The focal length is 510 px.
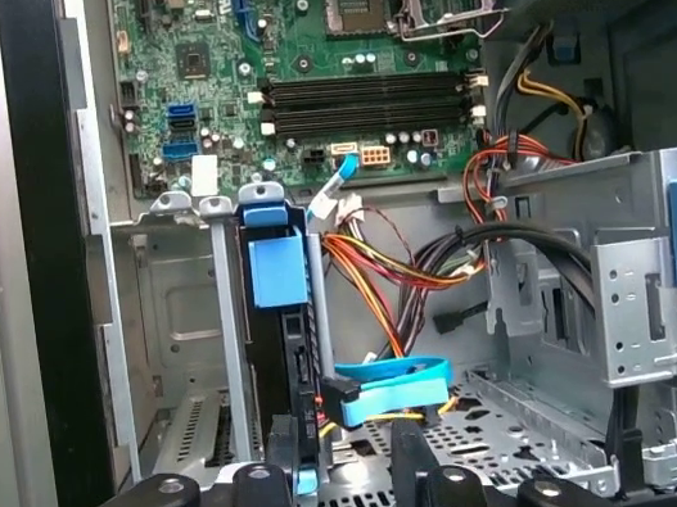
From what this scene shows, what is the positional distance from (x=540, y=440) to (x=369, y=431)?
0.092 metres

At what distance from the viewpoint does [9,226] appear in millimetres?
323

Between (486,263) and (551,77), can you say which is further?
(551,77)

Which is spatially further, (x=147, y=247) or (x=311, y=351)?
(x=147, y=247)

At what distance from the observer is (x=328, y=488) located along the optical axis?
0.765 feet

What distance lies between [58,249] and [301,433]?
11.3 centimetres

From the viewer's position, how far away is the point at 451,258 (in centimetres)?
32.4

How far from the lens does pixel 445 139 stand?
35.3 centimetres

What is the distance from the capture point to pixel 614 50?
0.378 meters

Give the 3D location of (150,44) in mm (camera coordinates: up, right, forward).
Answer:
(134, -120, 315)

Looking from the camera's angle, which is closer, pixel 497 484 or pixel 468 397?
pixel 497 484

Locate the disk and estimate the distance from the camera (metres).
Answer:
(275, 367), 0.201 metres

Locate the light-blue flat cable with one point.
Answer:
[396,384]

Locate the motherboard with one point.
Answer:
(338, 45)

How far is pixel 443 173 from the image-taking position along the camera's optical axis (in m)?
0.363

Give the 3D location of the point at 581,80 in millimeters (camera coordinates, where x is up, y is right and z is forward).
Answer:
(128, 179, 379)

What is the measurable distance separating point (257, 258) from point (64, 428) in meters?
0.089

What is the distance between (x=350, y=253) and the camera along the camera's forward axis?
0.957 ft

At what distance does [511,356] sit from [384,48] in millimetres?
233

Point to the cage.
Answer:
(659,316)

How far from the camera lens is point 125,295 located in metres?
0.290
